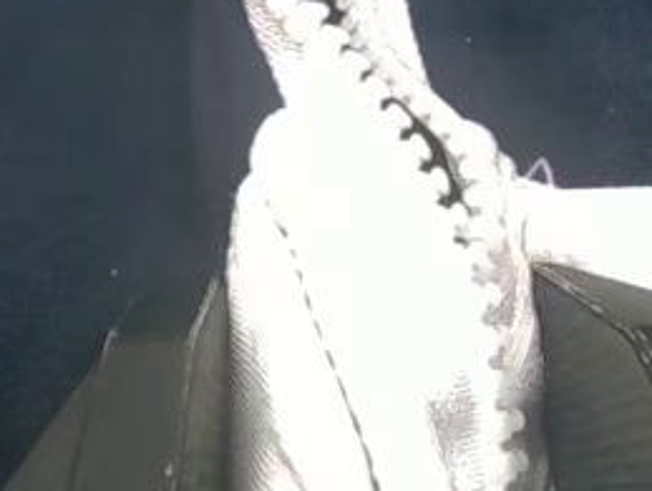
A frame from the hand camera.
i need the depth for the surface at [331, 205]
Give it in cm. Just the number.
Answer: 8.7
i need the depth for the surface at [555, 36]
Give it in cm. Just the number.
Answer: 11.3
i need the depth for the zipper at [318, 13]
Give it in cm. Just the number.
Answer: 9.7
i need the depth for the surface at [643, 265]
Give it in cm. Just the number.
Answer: 9.8
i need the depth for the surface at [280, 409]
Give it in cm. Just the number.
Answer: 8.2
